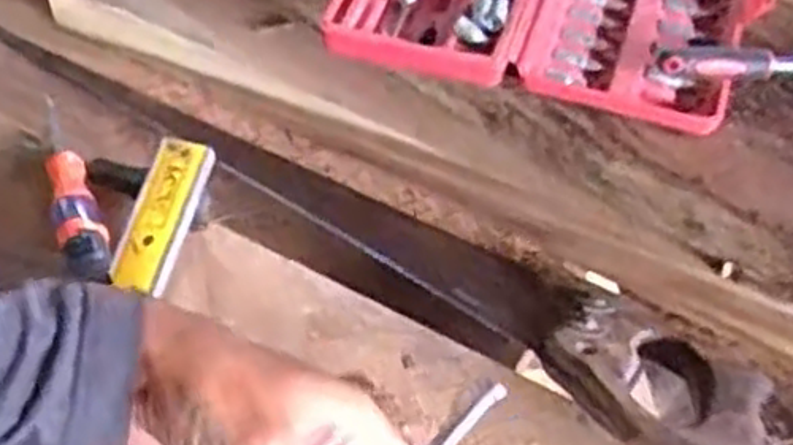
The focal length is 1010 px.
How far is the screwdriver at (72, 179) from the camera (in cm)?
65.8
